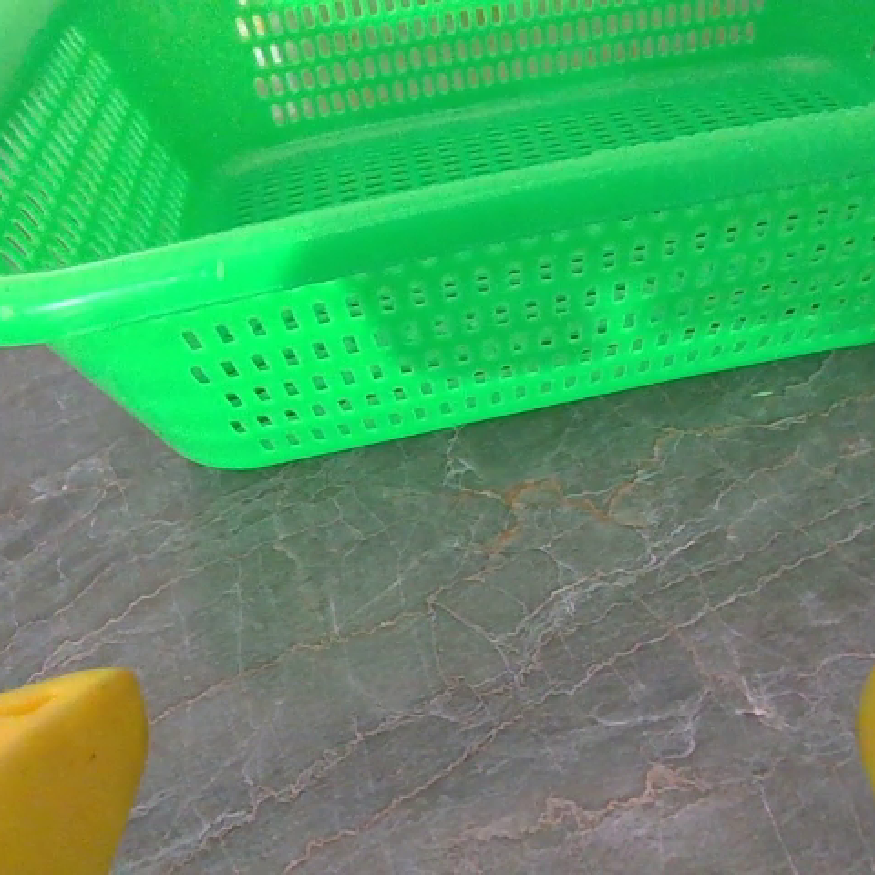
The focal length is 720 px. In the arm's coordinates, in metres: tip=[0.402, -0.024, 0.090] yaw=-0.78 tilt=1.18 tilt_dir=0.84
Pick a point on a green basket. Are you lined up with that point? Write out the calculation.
Green basket: pixel (327, 226)
Where the gripper would land, going straight down: (539, 834)
Gap right in the image ≈ -0.027 m
Gap up in the image ≈ 0.073 m
Image right, in the arm's axes = (cos(yaw), sin(yaw)) = (cos(-0.78), sin(-0.78)) = (0.711, -0.703)
Image up, in the arm's axes = (-sin(yaw), cos(yaw)) = (0.703, 0.711)
Move = gap right × image right + gap up × image up = -0.027 × (0.711, -0.703) + 0.073 × (0.703, 0.711) = (0.032, 0.071) m
New position = tip + move = (0.402, -0.024) + (0.032, 0.071) = (0.434, 0.047) m
Length of the move = √(0.032² + 0.071²) = 0.078 m
Lined up (within 0.02 m)? 0.078 ≥ 0.02, so no
